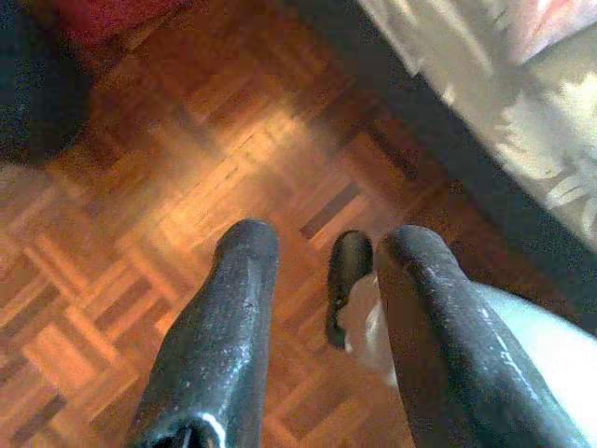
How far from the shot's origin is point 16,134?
0.49 m

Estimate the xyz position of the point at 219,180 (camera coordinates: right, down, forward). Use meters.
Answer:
(-0.137, -0.074, 0.642)

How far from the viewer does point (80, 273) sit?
647mm

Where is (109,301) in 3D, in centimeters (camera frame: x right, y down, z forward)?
(-32.6, 13.2, 64.7)

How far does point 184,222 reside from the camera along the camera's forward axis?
0.64m

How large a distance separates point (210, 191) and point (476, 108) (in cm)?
42.6

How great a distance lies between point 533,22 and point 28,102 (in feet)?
1.79

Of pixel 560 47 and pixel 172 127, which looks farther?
pixel 172 127

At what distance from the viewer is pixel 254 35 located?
0.64 m

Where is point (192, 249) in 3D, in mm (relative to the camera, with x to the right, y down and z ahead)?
(-183, 43, 644)

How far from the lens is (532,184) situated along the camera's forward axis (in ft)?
1.24

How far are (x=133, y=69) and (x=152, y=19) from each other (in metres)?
0.09

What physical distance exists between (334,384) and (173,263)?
1.114 feet

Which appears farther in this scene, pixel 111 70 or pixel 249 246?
pixel 111 70

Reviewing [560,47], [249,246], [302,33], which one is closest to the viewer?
[249,246]

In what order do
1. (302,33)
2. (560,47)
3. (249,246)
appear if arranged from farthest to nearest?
1. (302,33)
2. (560,47)
3. (249,246)

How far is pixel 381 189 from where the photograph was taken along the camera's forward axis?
639 mm

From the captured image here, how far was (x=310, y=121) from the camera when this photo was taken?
2.091 feet

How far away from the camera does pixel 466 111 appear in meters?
0.39

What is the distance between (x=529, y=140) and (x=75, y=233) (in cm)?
67.5

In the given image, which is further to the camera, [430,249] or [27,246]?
[27,246]

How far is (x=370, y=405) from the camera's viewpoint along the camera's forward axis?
64.3 centimetres

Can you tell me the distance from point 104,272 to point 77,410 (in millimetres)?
242
